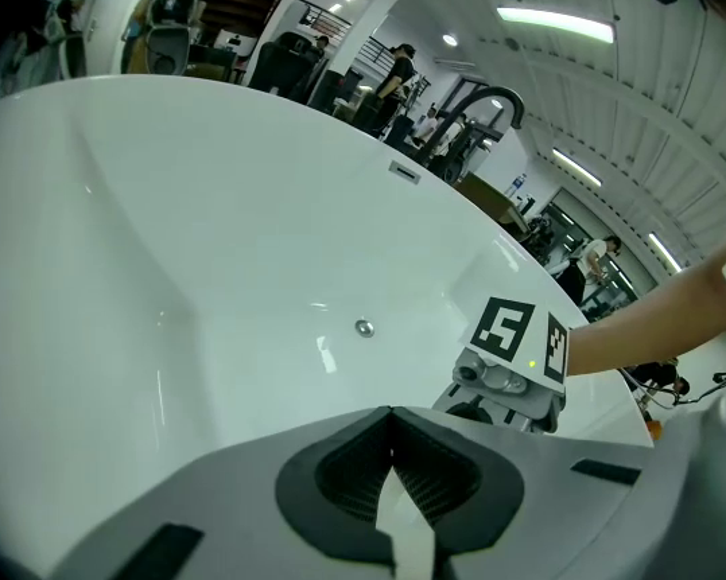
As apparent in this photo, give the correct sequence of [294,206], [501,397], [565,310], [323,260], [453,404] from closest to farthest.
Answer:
[501,397] → [453,404] → [294,206] → [323,260] → [565,310]

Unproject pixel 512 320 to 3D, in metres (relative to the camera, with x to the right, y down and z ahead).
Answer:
(0.131, 0.025, 0.150)

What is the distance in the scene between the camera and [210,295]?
427 millimetres

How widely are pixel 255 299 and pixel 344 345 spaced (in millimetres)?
266

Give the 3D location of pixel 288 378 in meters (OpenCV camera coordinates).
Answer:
(-0.172, 0.199, 0.429)

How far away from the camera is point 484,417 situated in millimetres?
147

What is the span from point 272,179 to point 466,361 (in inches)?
17.50

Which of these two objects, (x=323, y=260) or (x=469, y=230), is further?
(x=469, y=230)

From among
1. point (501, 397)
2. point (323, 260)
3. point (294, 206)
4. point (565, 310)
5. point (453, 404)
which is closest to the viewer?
point (501, 397)

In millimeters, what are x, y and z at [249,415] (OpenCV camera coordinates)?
(-228, 238, 334)

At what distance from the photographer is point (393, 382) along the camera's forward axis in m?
0.54

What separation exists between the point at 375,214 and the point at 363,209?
0.04m

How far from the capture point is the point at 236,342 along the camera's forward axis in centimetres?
42.5

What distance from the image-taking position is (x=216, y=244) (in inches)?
15.09

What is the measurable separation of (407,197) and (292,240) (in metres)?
0.33

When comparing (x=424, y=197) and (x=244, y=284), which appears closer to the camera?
(x=244, y=284)

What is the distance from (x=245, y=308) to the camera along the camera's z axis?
0.48 meters

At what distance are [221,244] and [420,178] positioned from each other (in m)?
0.52

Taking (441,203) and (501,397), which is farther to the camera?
(441,203)

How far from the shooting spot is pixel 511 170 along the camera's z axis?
468.3 cm

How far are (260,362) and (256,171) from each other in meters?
0.39

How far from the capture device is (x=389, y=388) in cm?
52.4

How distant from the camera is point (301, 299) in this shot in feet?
1.86
